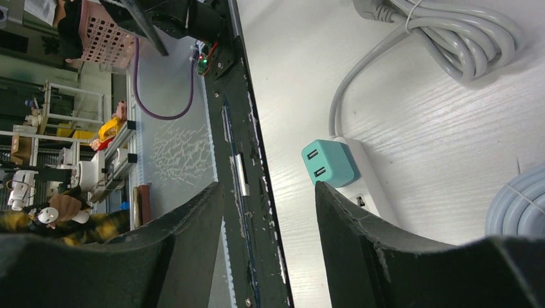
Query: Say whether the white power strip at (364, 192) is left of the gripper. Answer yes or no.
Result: No
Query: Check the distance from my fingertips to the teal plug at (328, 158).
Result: 10.7 cm
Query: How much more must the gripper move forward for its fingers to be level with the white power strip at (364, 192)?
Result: 5.7 cm
